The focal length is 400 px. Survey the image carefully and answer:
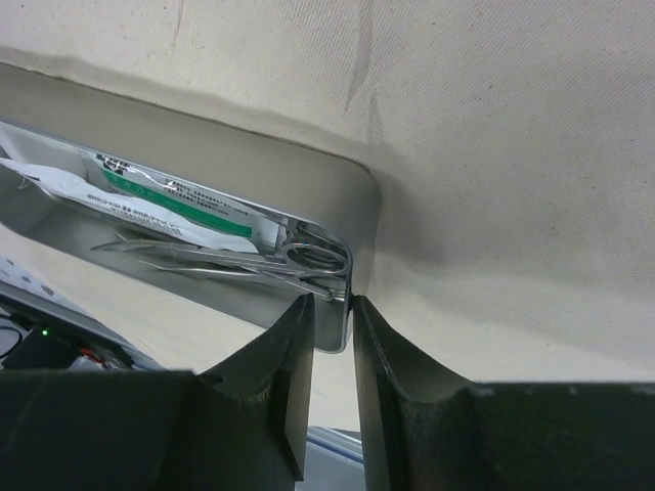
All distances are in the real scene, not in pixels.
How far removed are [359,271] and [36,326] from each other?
1.712 feet

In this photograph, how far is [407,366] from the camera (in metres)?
0.080

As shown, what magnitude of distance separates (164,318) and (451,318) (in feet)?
0.805

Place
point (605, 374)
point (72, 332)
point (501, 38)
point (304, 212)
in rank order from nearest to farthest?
point (605, 374), point (501, 38), point (304, 212), point (72, 332)

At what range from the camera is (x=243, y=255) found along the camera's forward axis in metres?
0.172

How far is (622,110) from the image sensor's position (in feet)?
0.291

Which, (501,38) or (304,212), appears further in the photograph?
(304,212)

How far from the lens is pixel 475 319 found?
16.7 cm

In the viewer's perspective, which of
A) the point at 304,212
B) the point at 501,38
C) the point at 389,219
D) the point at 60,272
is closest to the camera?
the point at 501,38

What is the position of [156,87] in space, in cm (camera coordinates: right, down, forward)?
(-6.2, -5.7, 13.8)

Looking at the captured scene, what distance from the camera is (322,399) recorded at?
32.8cm

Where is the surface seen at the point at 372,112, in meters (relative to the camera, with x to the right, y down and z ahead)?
(0.010, -0.039, 0.113)

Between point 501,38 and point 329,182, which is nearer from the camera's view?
point 501,38

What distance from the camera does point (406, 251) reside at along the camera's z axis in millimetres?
152

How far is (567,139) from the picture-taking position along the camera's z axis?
0.098m

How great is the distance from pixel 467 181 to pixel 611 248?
4.6 cm

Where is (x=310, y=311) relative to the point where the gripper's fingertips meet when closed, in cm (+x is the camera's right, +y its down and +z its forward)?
(-0.6, 0.0, -2.7)

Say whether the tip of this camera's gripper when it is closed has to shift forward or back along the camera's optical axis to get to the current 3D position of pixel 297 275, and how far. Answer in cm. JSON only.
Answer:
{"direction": "forward", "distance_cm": 2.0}

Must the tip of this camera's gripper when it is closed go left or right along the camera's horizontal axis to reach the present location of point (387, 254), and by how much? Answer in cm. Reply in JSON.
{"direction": "right", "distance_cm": 2.1}

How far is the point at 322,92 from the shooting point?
11.4cm

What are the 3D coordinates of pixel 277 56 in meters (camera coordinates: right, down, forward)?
(-0.016, -0.054, 0.111)

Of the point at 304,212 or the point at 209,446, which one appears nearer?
the point at 209,446

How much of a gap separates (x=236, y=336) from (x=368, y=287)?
0.147m

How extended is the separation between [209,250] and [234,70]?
0.085 meters

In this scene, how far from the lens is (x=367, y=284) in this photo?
17.5cm

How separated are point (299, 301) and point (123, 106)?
0.093m

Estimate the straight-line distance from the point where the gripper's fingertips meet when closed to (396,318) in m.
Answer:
0.052
